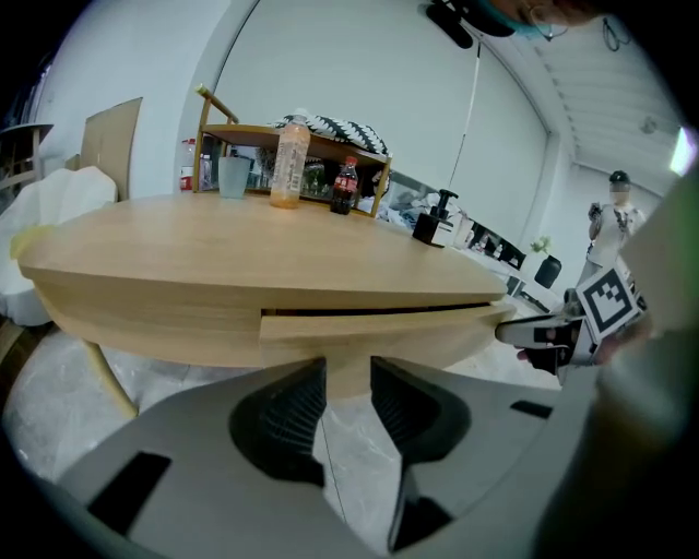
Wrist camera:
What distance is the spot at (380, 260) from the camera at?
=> From the viewpoint of this photo, the spot at (380, 260) is 167 millimetres away.
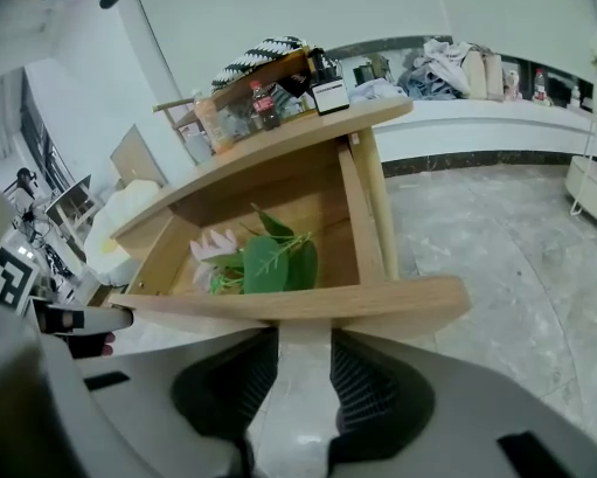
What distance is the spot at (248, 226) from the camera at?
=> From the viewpoint of this photo, the spot at (248, 226) is 300 millimetres away.
